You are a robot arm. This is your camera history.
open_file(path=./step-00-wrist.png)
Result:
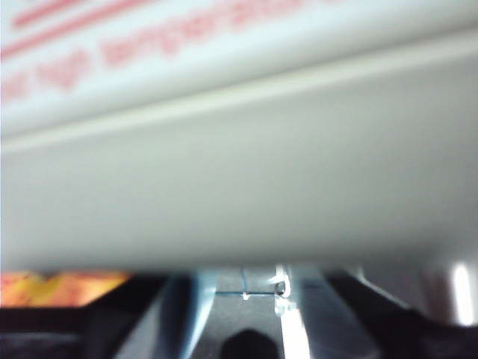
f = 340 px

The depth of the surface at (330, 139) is three inches.
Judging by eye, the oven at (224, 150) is three inches from the camera.
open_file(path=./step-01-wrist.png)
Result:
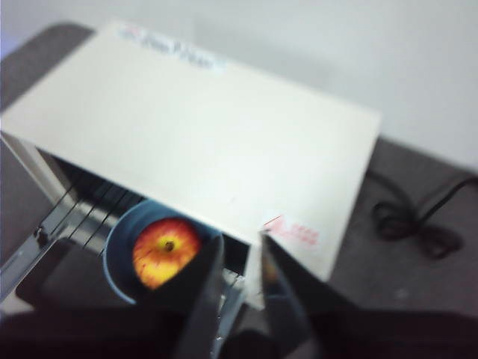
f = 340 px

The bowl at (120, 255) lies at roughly fourteen inches from the camera.
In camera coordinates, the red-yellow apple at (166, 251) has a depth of thirteen inches.
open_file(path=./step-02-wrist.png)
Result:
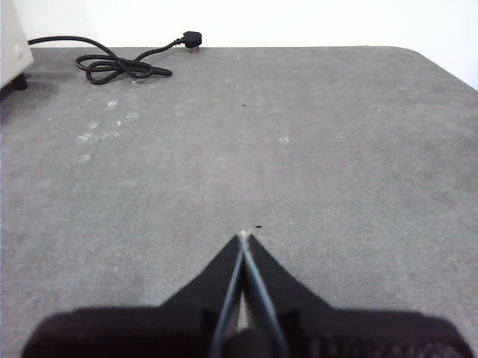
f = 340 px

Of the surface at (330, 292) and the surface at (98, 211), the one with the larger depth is the surface at (98, 211).
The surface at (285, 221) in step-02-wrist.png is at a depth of twelve inches.
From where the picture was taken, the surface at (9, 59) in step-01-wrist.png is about twenty-seven inches away.
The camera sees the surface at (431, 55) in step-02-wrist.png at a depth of twenty-nine inches.
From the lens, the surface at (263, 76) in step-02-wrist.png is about twenty-three inches away.
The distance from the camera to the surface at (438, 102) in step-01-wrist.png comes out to twenty-one inches.
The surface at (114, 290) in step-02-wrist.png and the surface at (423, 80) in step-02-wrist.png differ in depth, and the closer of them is the surface at (114, 290) in step-02-wrist.png.
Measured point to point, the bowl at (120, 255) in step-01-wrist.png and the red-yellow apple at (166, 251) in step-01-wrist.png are two inches apart.
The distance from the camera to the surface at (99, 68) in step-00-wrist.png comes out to four inches.
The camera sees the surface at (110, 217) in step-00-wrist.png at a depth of four inches.
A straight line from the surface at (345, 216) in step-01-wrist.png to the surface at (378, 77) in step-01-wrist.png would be thirteen inches long.
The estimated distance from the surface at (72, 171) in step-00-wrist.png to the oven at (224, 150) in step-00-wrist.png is two inches.
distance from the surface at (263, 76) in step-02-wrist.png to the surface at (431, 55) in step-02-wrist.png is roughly seventeen inches
